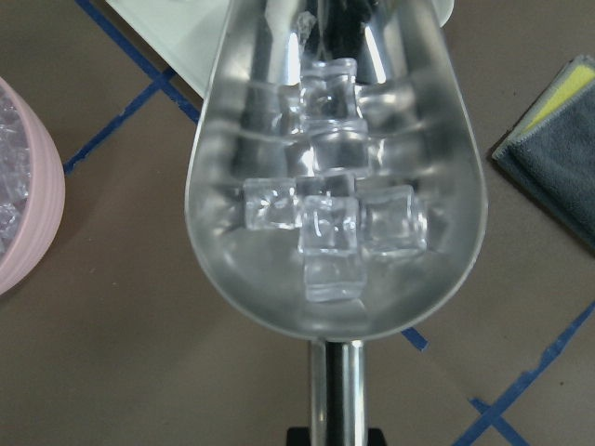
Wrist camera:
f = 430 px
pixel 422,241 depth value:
14 cm
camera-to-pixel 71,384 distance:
36 cm
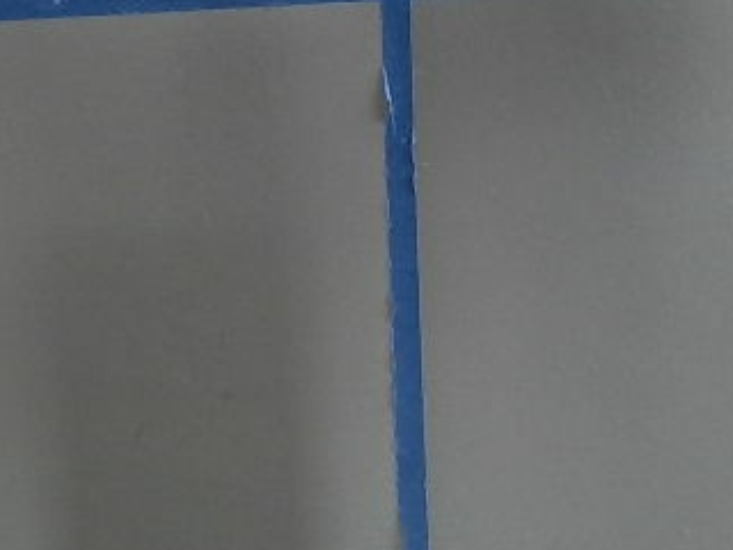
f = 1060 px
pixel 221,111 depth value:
36 cm
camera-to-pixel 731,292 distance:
35 cm
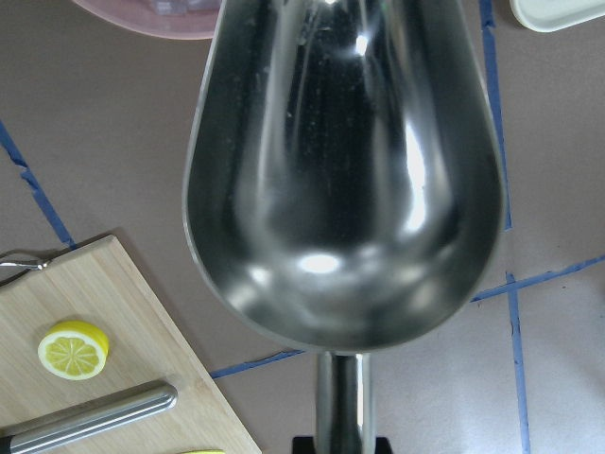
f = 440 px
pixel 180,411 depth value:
47 cm
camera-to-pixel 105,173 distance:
37 cm
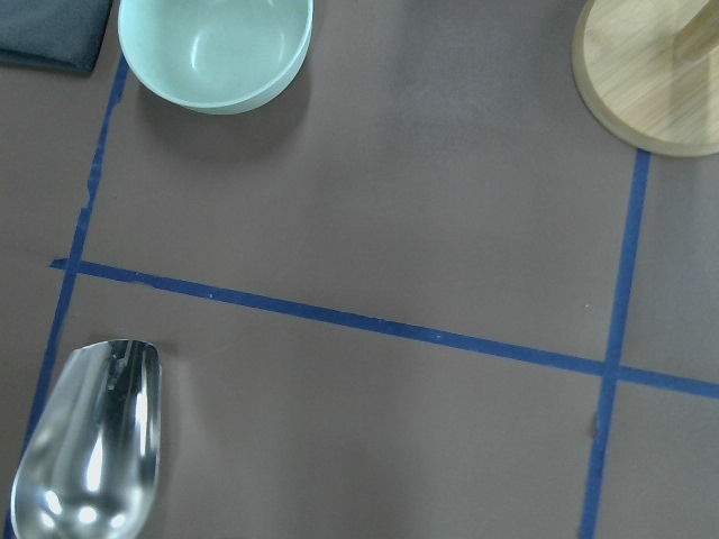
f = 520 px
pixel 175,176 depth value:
40 cm
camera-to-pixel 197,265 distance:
39 cm
